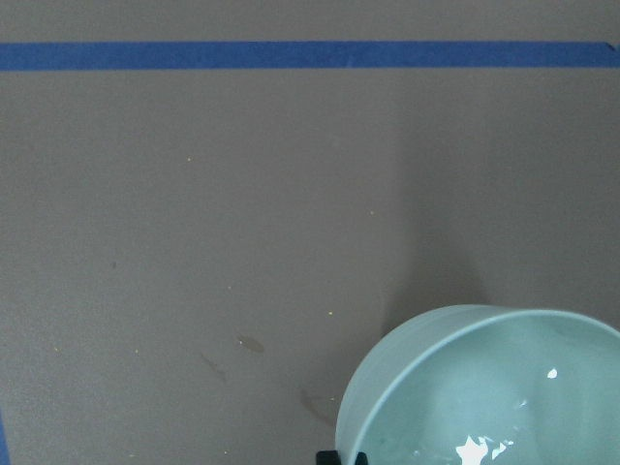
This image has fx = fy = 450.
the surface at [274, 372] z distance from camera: 204 mm.
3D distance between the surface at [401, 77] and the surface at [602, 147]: 92 mm.
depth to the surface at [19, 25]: 166 mm.
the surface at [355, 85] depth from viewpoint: 178 mm.
